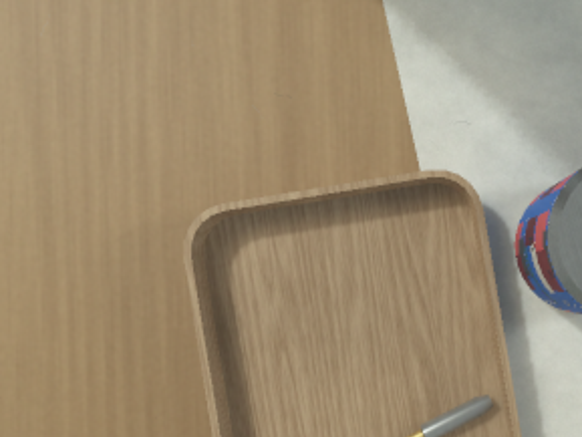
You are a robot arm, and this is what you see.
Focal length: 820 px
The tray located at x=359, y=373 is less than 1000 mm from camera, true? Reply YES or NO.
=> YES
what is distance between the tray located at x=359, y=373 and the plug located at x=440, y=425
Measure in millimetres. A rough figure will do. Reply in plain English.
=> Around 53 mm.
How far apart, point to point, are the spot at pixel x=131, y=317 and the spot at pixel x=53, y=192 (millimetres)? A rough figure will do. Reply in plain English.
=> Roughly 82 mm in a straight line.
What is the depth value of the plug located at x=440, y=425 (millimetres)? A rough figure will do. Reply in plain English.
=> It's 432 mm away.
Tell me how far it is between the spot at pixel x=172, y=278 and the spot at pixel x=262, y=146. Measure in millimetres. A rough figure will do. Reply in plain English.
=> That's roughly 90 mm.
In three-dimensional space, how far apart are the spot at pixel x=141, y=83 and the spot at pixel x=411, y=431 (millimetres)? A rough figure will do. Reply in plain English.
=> Approximately 246 mm.
